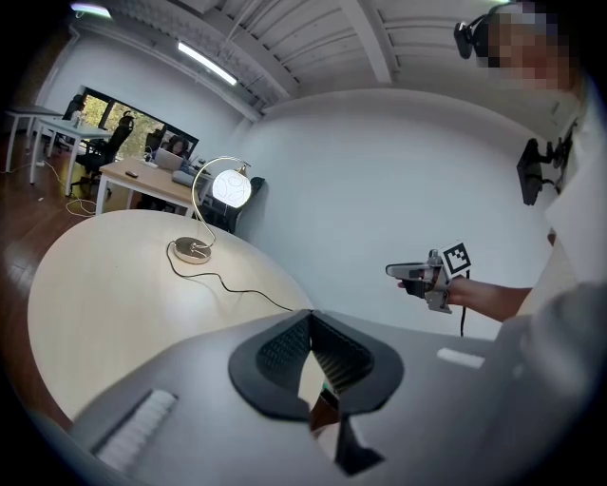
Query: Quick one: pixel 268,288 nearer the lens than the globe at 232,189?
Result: no
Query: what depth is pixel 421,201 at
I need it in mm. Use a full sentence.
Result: The depth at pixel 421,201 is 741 mm.
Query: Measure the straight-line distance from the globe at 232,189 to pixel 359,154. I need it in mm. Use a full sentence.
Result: In the real scene, the globe at 232,189 and pixel 359,154 are separated by 1098 mm, point to point.
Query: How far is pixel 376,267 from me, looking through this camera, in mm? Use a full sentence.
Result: Along the camera's viewing axis, pixel 376,267 is 841 mm out.
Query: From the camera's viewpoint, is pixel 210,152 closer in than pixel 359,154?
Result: no
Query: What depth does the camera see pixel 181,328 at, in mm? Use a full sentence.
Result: Pixel 181,328 lies at roughly 241 mm from the camera.
